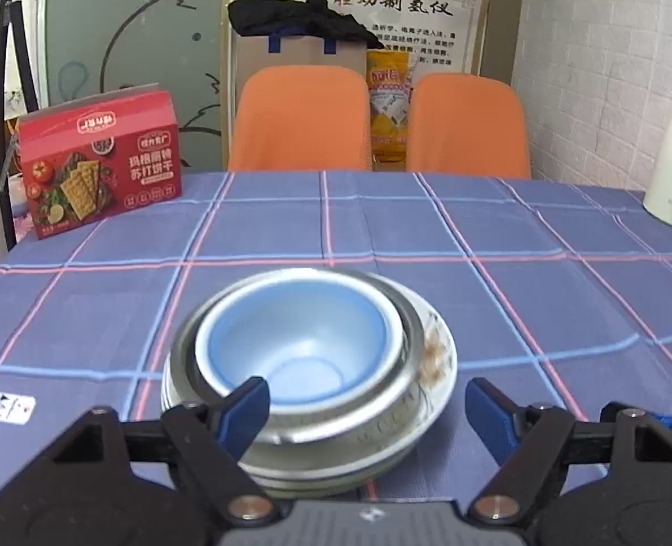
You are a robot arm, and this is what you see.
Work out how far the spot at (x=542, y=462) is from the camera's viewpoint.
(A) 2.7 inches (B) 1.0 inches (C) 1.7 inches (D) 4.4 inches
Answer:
A
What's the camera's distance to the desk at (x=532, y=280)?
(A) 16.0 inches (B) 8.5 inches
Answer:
A
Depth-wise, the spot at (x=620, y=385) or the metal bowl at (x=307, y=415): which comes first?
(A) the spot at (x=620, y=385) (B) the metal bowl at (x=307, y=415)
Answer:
B
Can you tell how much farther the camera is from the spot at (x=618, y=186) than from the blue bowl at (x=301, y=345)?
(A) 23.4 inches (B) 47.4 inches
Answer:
A
